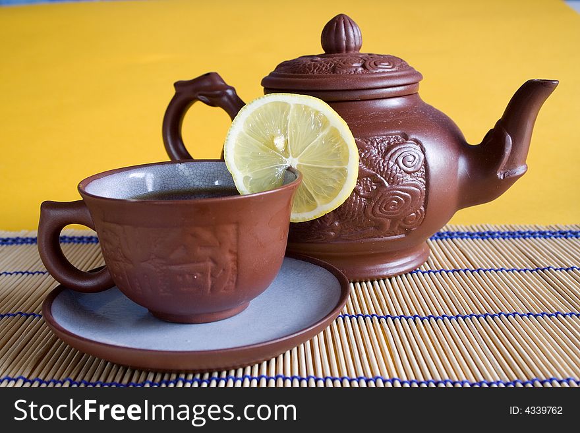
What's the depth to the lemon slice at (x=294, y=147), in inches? 18.1
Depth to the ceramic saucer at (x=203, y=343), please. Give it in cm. 39.8
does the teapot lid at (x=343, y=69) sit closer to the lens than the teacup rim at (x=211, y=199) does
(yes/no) no
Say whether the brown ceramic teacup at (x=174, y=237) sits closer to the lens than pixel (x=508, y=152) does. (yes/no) yes
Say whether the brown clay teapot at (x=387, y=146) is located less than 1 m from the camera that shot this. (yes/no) yes
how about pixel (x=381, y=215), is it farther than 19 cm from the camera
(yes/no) yes
